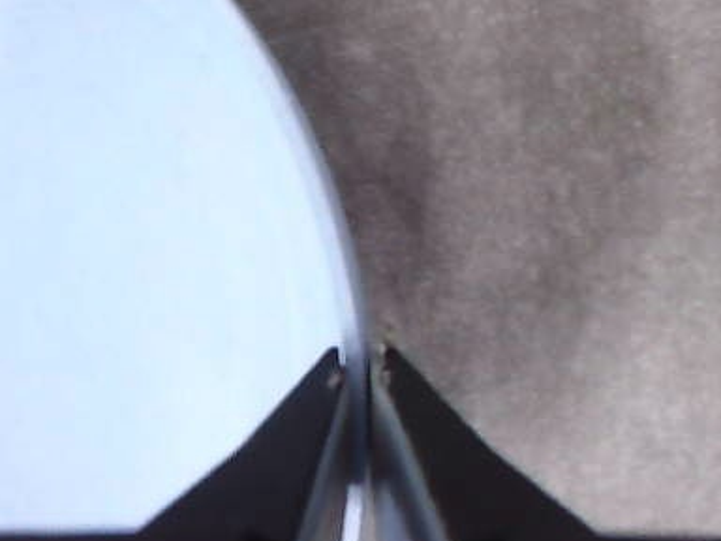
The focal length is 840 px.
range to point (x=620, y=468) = 20.3 cm.
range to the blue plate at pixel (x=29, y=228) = 19.6 cm.
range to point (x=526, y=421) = 21.4 cm.
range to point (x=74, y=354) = 19.7 cm.
